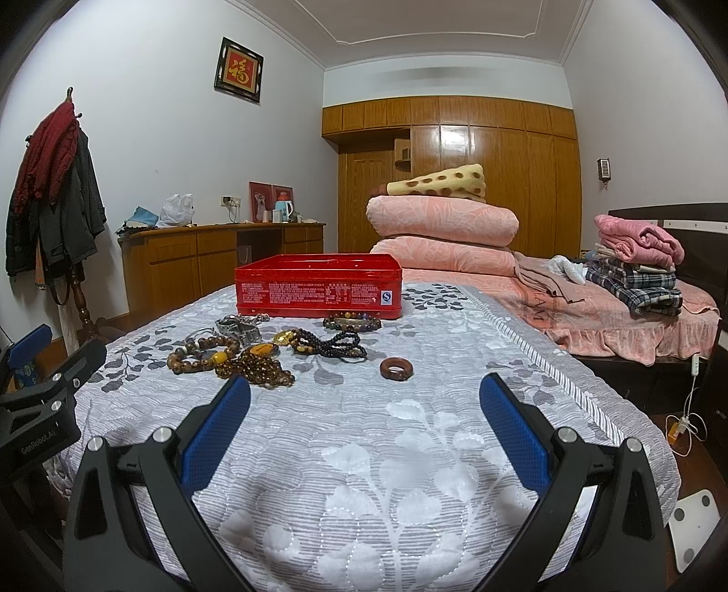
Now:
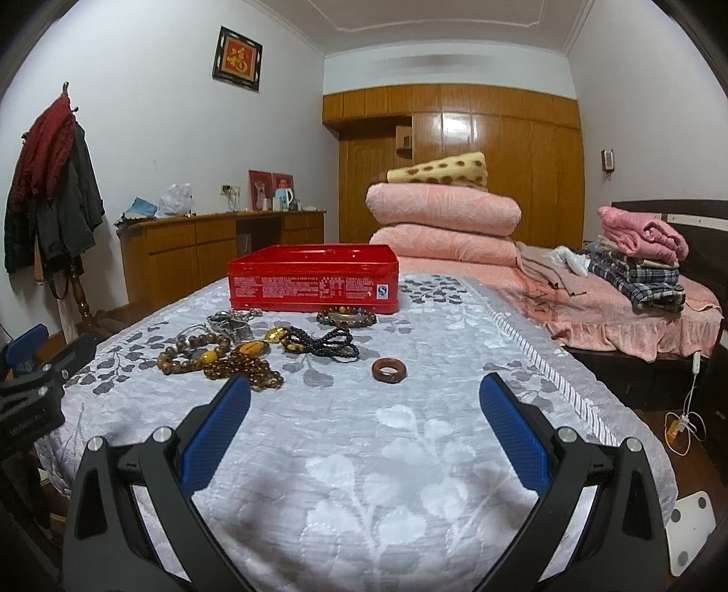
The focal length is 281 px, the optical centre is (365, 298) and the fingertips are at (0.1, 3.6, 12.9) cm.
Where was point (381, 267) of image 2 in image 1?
[385, 273]
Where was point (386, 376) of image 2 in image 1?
[394, 374]
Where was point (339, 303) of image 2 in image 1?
[345, 308]
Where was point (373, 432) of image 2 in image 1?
[385, 424]
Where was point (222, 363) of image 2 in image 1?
[233, 363]
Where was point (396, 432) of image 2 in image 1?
[407, 423]
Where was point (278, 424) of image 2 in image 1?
[292, 418]
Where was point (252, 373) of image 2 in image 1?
[264, 372]
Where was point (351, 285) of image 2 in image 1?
[357, 291]
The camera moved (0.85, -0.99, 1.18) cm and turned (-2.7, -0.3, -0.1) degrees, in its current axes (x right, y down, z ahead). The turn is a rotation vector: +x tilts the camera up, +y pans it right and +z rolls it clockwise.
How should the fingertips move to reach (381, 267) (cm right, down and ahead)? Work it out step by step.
Same point in image 1: (385, 273)
Lens distortion: small
Corrected for the turn = (385, 273) rotated by (2.7, 0.3, 0.1) degrees = (387, 260)
Shift in y = 260 - 267 = -7 px, too small to triangulate
Depth by eye ~ 35.8 cm
Right of the camera ~ 2.1 cm
Down from the camera ~ -4.1 cm
From the fingertips = (right, down, depth) - fingertips = (2.1, -4.1, 35.8) - (0.1, 3.6, 12.9) = (2.0, -7.7, 22.9) cm
Between the fingers? no
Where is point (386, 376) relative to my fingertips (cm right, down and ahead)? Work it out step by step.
Same point in image 1: (394, 374)
Lens distortion: small
Corrected for the turn = (394, 374) rotated by (2.7, 0.3, 0.1) degrees = (395, 360)
Shift in y = 360 - 376 = -16 px
Pixels from centre = 360 - 298 = 62 px
Depth = (focal length * move down - pixels from centre * move ahead) / shift = (281 * (-0.99) - 62 * 1.18) / (-16) = (-278.19 - 73.16) / (-16) = -351.35 / (-16) = 22.0 cm
Right of the camera = (x - centre x) * depth / focal length = (386 - 365) * 22.0 / 281 = 1.6 cm
Down from the camera = (y - centre y) * depth / focal length = (376 - 298) * 22.0 / 281 = 6.1 cm
From the fingertips = (right, down, depth) - fingertips = (1.6, 6.1, 22.0) - (0.1, 3.6, 12.9) = (1.5, 2.5, 9.1) cm
Between the fingers? no
